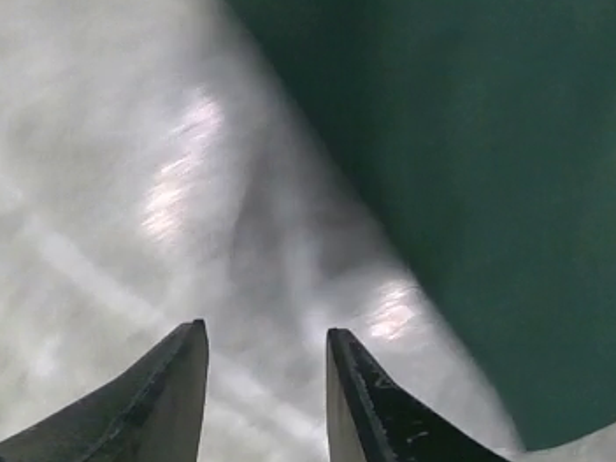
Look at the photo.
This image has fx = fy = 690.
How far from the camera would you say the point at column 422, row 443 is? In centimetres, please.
8 centimetres
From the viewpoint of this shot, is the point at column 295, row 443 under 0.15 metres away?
No
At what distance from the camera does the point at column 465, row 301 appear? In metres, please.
0.17 metres
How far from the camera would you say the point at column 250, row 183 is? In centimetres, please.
16 centimetres
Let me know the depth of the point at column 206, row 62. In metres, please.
0.15 metres
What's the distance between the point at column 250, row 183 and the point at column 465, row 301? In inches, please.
2 inches
